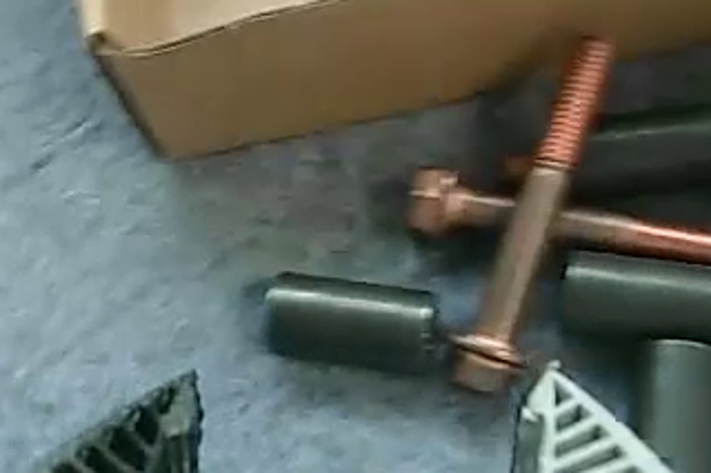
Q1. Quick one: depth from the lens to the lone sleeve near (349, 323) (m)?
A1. 0.202 meters

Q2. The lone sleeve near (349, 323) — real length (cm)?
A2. 3.7 centimeters

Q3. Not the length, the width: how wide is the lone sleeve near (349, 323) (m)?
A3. 0.018 meters

